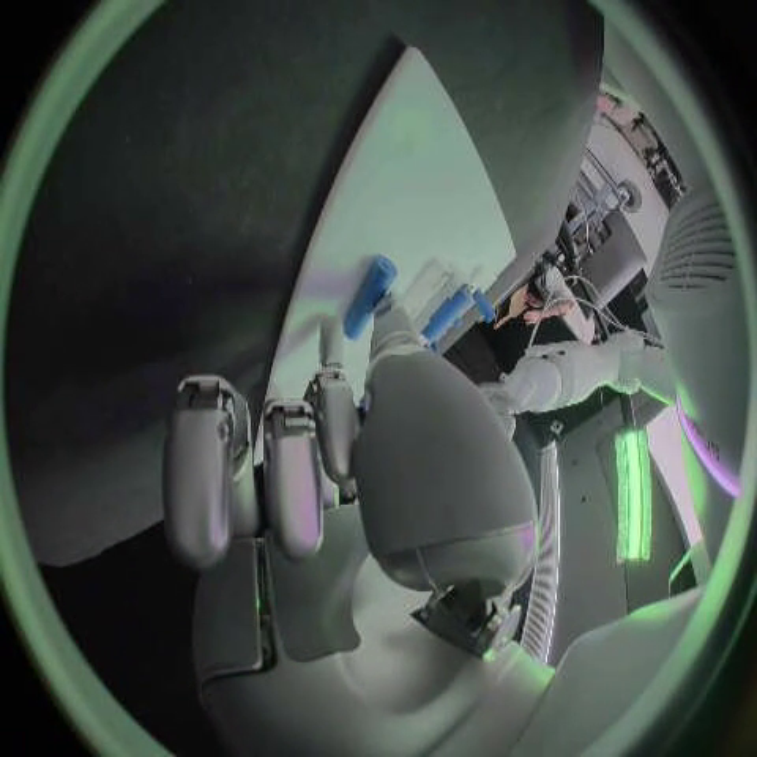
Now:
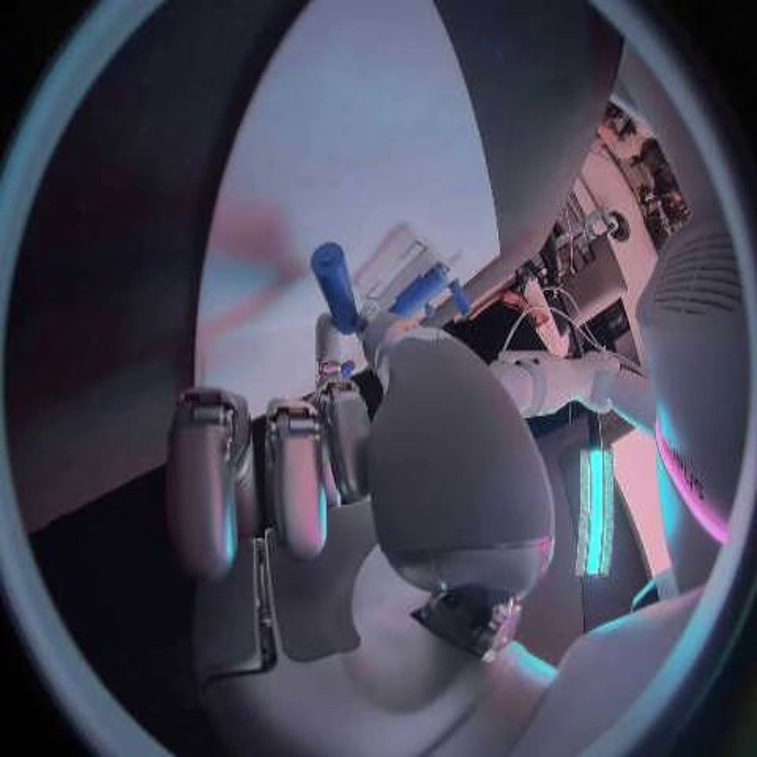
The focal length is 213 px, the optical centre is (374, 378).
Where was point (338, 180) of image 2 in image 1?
[385, 240]
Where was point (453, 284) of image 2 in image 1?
[476, 293]
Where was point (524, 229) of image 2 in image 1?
[535, 229]
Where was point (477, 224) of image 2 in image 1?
[492, 240]
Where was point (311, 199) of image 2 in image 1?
[366, 258]
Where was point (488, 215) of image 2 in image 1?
[501, 230]
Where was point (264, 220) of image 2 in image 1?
[332, 278]
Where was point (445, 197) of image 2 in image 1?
[464, 229]
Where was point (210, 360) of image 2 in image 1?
[277, 391]
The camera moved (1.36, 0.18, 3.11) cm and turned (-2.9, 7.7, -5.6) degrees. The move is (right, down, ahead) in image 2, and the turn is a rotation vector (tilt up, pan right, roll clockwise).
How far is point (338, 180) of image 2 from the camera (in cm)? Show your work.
In image 1: (385, 240)
Lens distortion: too large to triangulate
Depth ≈ 7.8 cm
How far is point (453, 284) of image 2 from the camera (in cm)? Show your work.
In image 1: (476, 293)
Lens distortion: too large to triangulate
Depth ≈ 27.0 cm
